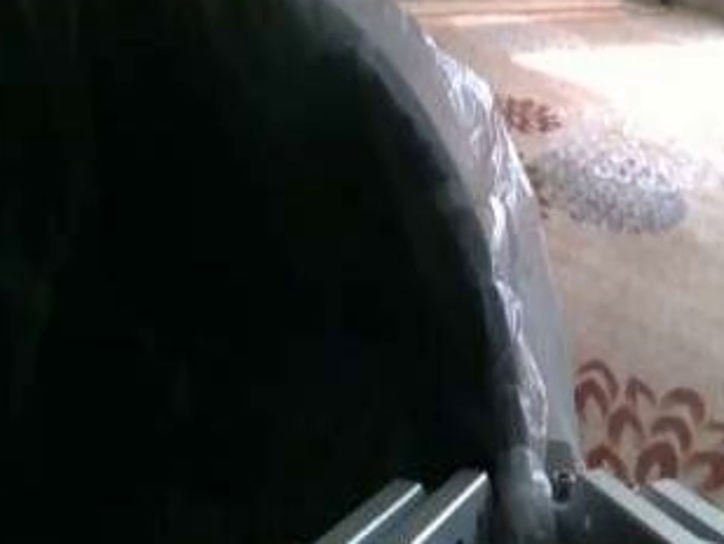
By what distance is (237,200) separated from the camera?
0.215 metres

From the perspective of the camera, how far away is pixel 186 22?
0.208m

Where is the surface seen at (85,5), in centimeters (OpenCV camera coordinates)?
(-7.2, -5.3, 21.2)

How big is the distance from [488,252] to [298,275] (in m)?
0.056

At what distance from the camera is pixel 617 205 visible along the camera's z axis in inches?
57.37

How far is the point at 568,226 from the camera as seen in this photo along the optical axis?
54.01 inches

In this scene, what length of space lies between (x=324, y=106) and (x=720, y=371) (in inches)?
39.58

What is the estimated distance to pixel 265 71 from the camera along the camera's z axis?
0.204 m

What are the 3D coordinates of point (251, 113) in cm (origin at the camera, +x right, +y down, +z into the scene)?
(-2.9, -3.2, 20.7)

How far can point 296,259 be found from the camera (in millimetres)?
214

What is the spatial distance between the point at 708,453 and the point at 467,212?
849 mm

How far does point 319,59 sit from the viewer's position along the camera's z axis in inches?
7.85

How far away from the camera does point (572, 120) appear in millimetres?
1814

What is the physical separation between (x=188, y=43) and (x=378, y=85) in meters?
0.053

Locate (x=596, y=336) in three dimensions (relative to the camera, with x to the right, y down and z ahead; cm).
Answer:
(34.5, 7.2, 109.6)

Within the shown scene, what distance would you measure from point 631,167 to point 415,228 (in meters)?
1.533

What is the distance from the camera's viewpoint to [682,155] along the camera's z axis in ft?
5.496
